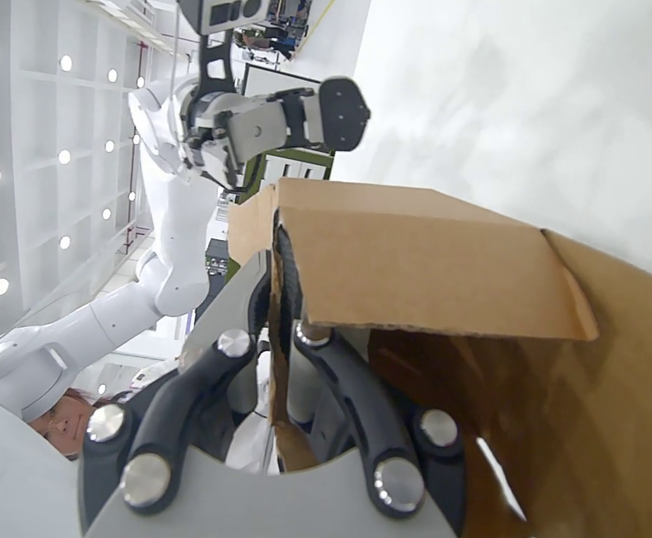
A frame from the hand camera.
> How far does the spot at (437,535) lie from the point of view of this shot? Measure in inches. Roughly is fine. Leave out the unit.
2
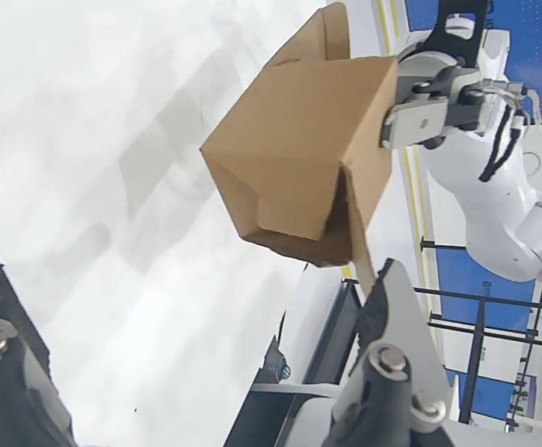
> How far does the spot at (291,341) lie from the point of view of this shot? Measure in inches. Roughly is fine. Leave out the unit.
74
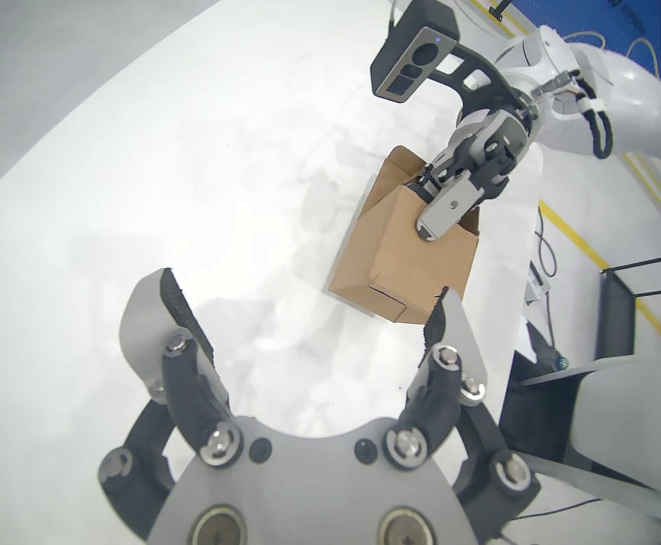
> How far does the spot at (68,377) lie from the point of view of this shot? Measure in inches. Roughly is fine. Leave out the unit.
7
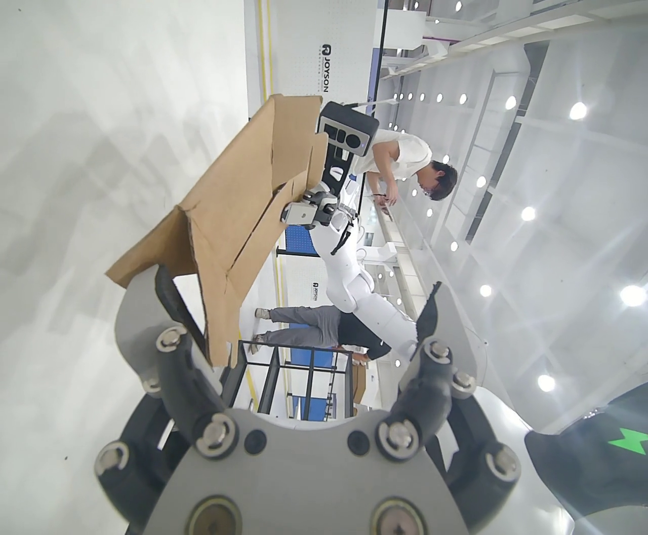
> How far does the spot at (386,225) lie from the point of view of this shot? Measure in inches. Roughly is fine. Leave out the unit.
249
